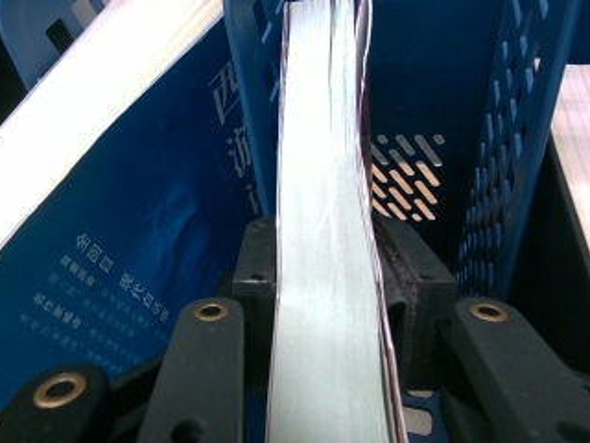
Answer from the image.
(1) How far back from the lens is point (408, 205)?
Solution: 28.8 centimeters from the camera.
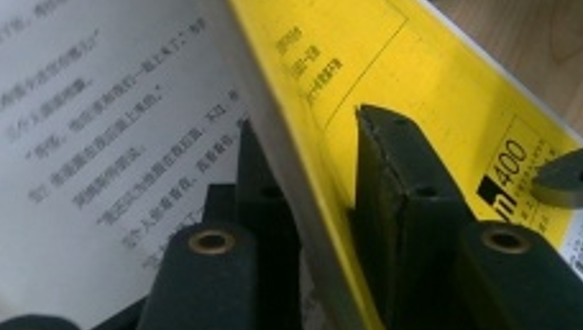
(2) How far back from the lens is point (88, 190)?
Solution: 13.4 centimeters from the camera.
